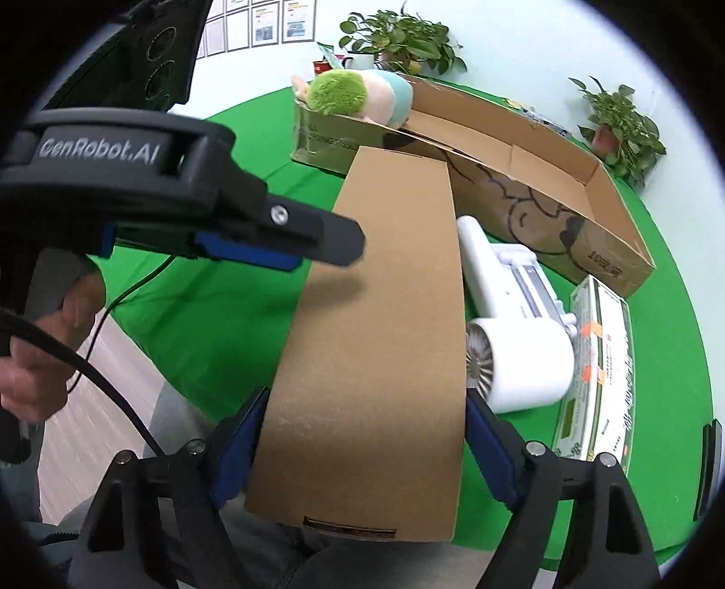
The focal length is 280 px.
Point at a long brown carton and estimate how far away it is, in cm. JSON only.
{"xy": [361, 446], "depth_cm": 9.1}
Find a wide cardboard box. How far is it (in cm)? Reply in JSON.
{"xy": [534, 191], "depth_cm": 19.0}
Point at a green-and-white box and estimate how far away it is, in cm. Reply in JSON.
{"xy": [595, 424], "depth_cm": 12.5}
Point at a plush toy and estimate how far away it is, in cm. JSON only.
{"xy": [379, 97], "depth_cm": 24.3}
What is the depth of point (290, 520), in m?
0.073
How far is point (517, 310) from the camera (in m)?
0.164
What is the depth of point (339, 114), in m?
0.224
